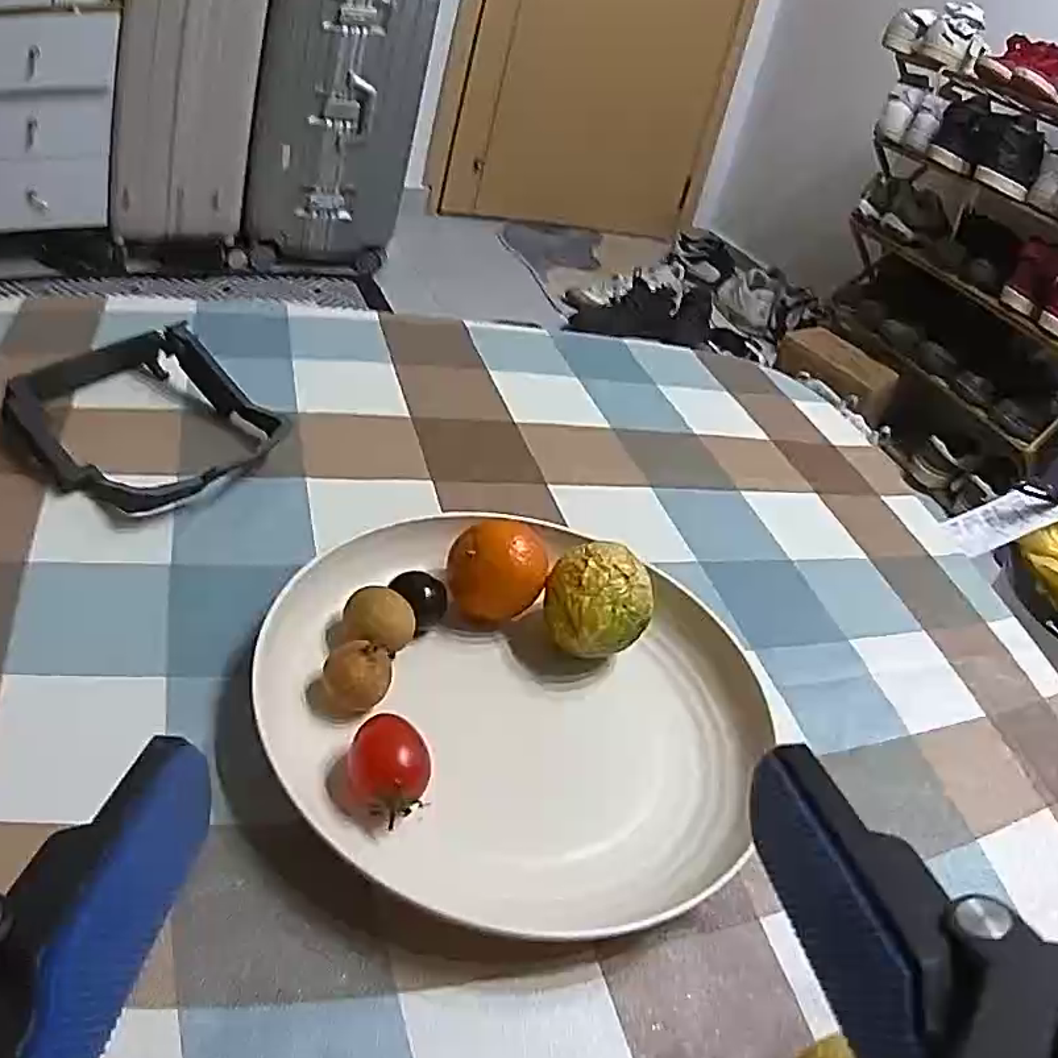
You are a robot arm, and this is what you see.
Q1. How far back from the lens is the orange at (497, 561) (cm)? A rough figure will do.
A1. It's 32 cm away.

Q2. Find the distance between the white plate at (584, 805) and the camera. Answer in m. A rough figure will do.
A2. 0.28 m or so.

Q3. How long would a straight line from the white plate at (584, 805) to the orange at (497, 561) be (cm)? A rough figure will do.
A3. Roughly 10 cm in a straight line.

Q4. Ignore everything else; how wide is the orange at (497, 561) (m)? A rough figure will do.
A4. 0.04 m, roughly.

